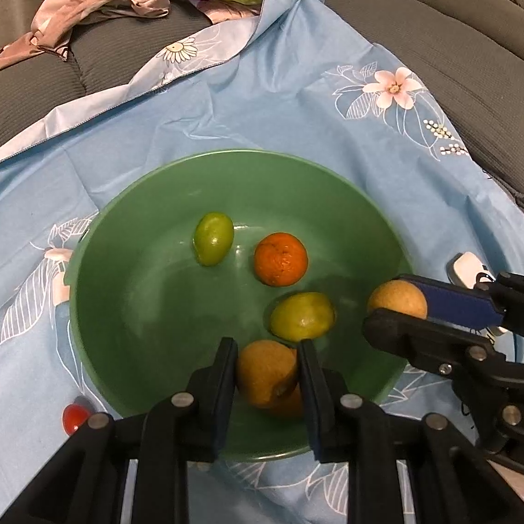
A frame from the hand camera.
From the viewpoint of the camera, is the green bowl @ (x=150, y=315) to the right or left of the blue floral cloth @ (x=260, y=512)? left
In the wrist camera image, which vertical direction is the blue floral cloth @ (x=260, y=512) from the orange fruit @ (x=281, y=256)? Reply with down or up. down
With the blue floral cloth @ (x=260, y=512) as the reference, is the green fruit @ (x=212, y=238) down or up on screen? up
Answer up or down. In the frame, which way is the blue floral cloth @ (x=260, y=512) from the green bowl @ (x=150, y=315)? down
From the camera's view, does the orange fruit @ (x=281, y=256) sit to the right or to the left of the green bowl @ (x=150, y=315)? right
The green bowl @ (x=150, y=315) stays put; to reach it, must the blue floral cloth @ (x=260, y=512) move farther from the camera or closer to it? farther
